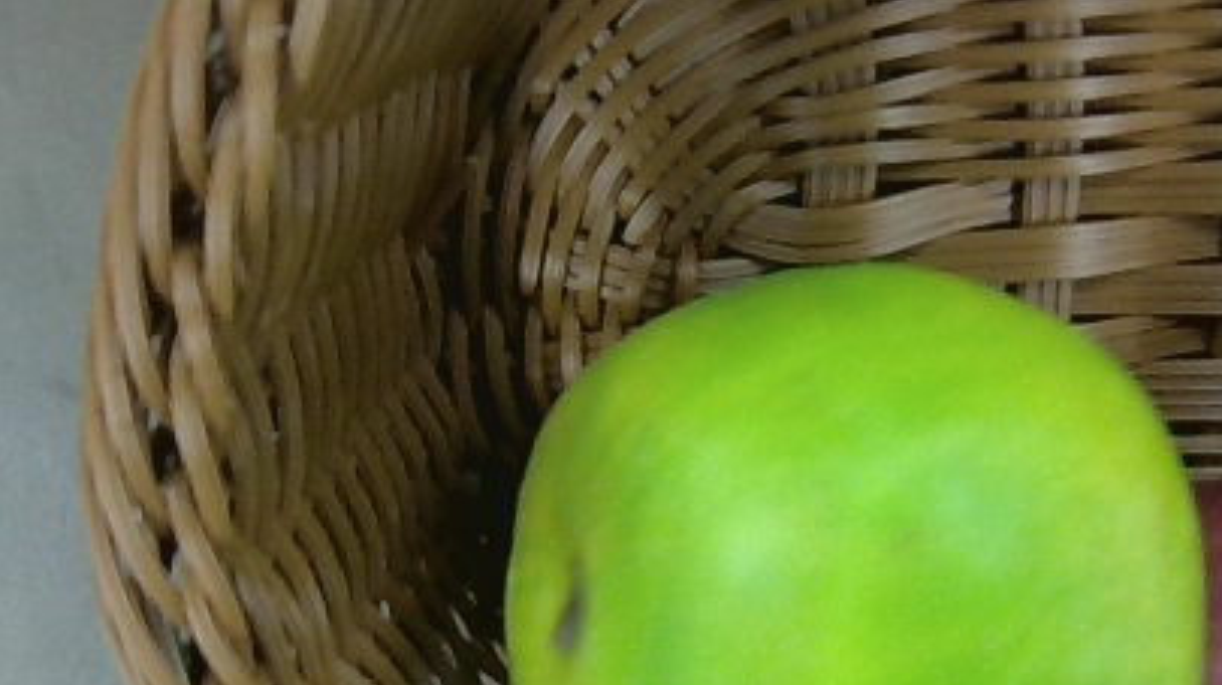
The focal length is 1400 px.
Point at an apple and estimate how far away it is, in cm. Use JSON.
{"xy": [858, 571], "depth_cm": 14.2}
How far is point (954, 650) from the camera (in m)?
0.143
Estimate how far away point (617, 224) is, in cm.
21.0
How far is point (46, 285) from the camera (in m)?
0.210
